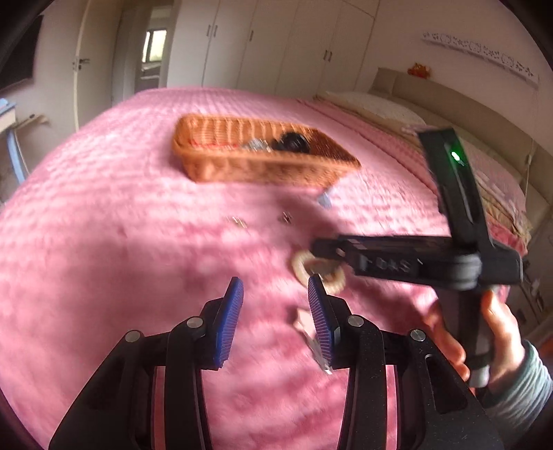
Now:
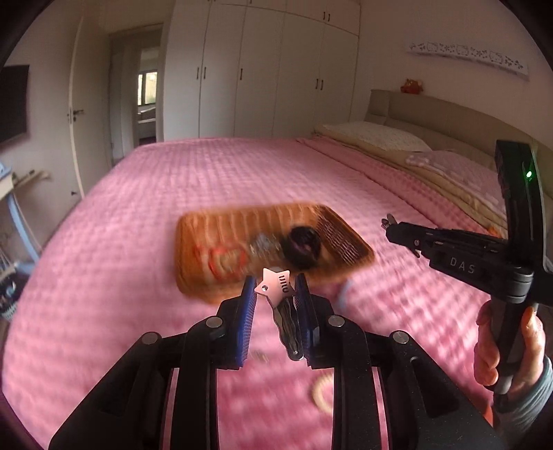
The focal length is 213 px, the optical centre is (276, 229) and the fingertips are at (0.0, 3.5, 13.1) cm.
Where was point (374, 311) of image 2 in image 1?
[358, 216]
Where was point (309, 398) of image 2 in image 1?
[289, 270]
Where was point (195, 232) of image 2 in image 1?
[193, 131]
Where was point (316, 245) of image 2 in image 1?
[304, 149]
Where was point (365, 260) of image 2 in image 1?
[350, 163]
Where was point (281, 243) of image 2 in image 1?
[272, 147]
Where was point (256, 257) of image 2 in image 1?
[247, 151]
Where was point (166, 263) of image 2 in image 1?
[161, 155]
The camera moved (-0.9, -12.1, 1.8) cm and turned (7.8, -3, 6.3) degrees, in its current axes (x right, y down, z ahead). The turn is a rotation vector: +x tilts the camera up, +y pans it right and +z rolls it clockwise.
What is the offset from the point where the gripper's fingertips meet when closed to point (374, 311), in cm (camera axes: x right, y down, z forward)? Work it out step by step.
Match in image 1: (358, 216)
Lens distortion: too large to triangulate
Depth by eye: about 28.9 cm
Right of the camera: about 15.3 cm
Down from the camera: about 12.7 cm
From the fingertips = (right, down, depth) - fingertips = (15.3, 12.7, 28.9) - (0.0, 3.5, 13.1) = (15.3, 9.2, 15.8) cm
Between the fingers? no
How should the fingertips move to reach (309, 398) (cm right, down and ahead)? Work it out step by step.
Match in image 1: (289, 270)
Lens distortion: too large to triangulate
Depth by eye: about 17.6 cm
Right of the camera: about 3.7 cm
Down from the camera: about 18.5 cm
From the fingertips = (right, down, depth) - fingertips = (3.7, 18.5, 17.6) - (0.0, 3.5, 13.1) = (3.7, 15.0, 4.5) cm
Between the fingers? no
